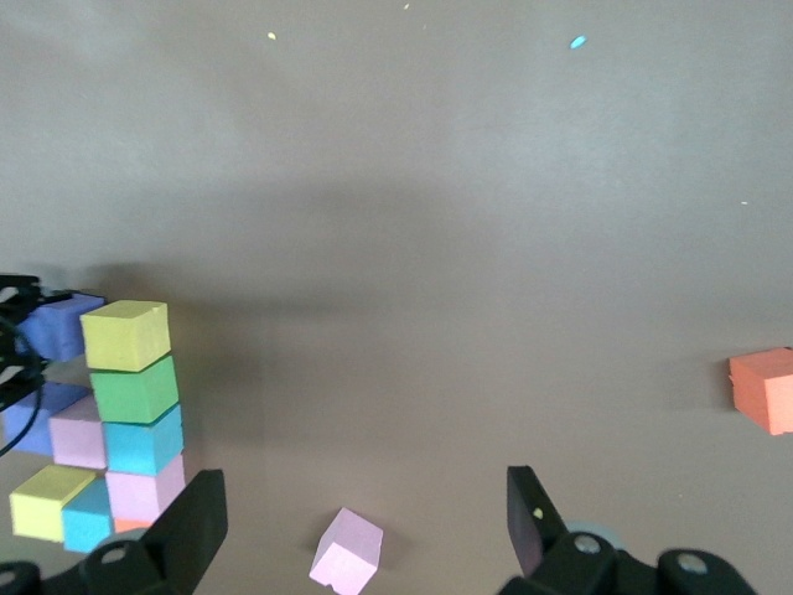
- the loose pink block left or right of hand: left
